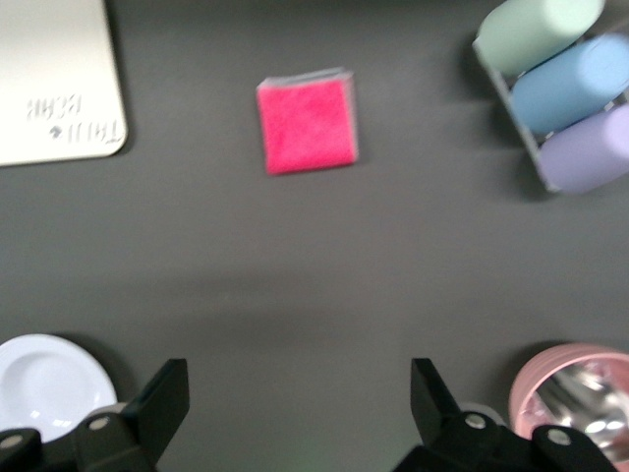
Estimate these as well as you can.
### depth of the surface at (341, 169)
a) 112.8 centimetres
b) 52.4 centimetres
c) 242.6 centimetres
b)

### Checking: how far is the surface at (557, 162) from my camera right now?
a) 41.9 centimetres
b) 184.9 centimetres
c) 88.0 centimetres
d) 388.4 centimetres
a)

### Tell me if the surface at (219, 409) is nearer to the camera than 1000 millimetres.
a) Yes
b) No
a)

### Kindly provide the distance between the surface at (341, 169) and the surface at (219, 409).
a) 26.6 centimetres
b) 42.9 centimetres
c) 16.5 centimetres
b)

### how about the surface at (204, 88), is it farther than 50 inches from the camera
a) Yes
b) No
b)

